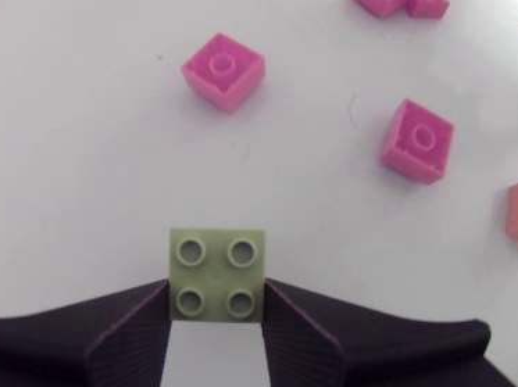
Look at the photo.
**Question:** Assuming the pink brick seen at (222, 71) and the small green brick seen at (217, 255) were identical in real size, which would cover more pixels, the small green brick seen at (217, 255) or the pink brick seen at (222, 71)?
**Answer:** The small green brick

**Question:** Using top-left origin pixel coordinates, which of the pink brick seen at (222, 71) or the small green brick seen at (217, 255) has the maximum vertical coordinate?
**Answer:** The small green brick

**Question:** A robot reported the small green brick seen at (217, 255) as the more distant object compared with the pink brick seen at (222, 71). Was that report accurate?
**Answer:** No

